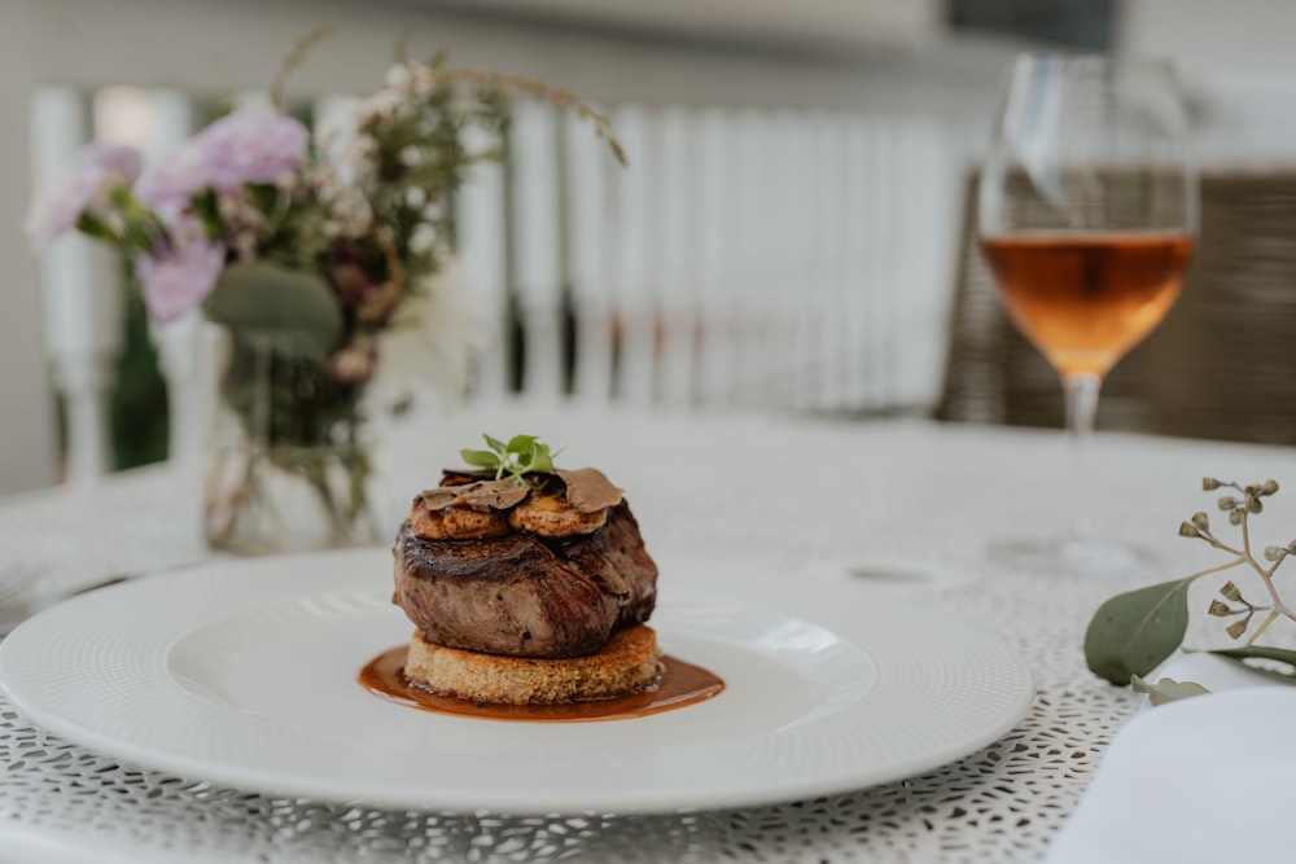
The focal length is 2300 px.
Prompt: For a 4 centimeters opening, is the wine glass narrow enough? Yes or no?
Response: No

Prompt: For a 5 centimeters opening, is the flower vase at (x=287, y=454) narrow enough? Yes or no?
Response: No

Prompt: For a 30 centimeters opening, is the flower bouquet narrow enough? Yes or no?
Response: Yes

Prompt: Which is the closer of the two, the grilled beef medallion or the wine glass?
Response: The grilled beef medallion

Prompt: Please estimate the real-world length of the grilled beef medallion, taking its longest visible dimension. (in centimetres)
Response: 7.7 centimeters

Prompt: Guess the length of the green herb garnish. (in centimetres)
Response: 2.9 centimeters

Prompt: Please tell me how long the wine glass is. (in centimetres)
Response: 19.8 centimeters

